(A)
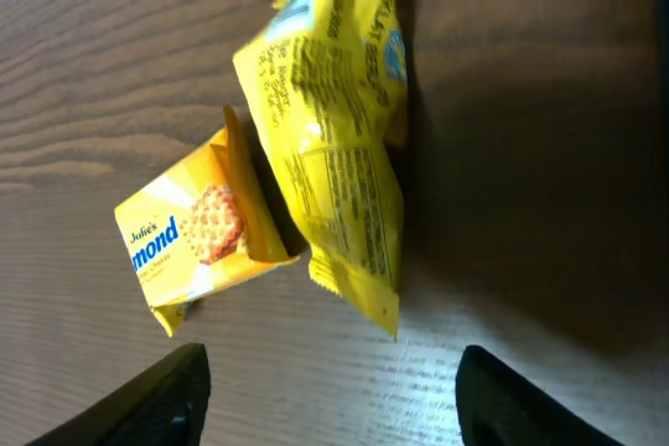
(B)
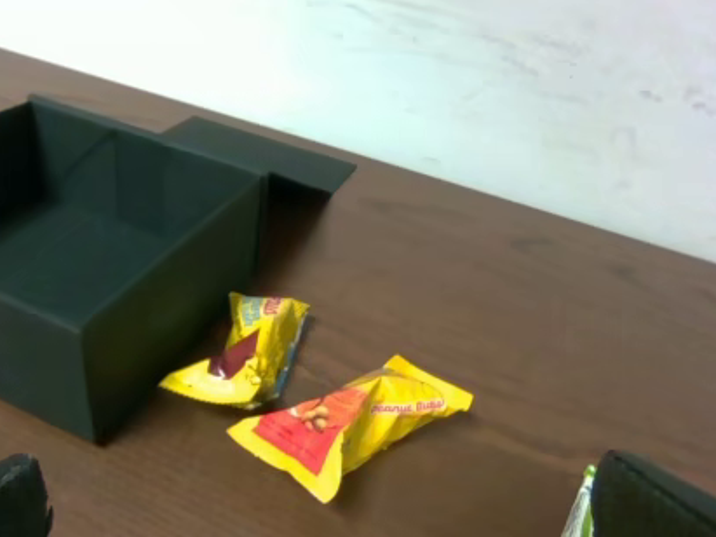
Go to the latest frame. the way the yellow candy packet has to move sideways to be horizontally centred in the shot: right.
